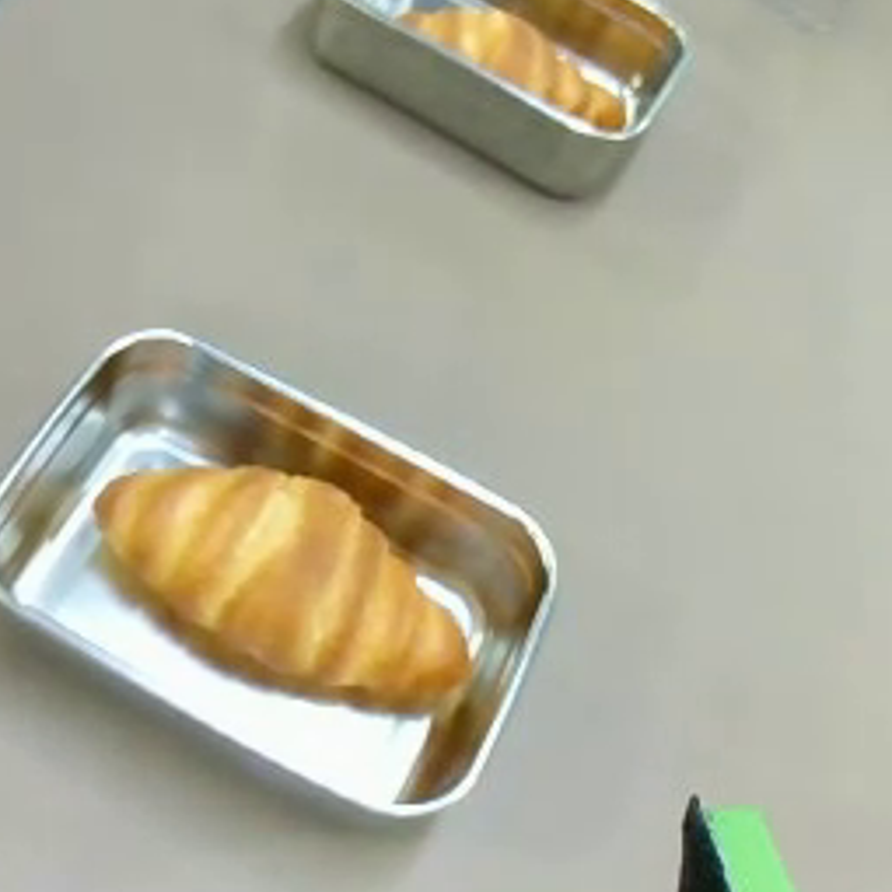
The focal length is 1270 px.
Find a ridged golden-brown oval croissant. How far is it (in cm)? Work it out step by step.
Pixel: (278, 575)
Opposite edges: (165, 470), (418, 707)
Apparent size = √((418 - 165)² + (707 - 470)²) = 347 px
Actual size ≈ 12.6 cm
Depth = focal length × actual size / apparent size = 1270 × 12.6 / 347 = 46.1 cm
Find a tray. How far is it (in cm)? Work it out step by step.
Pixel: (159, 400)
Opposite edges: (28, 449), (512, 701)
Apparent size = √((512 - 28)² + (701 - 449)²) = 546 px
Actual size ≈ 19.3 cm
Depth = focal length × actual size / apparent size = 1270 × 19.3 / 546 = 44.9 cm
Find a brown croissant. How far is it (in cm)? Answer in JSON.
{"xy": [494, 40], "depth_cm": 61.4}
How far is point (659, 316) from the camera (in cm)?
59.6
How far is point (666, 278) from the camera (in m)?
0.611
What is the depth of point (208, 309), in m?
0.541
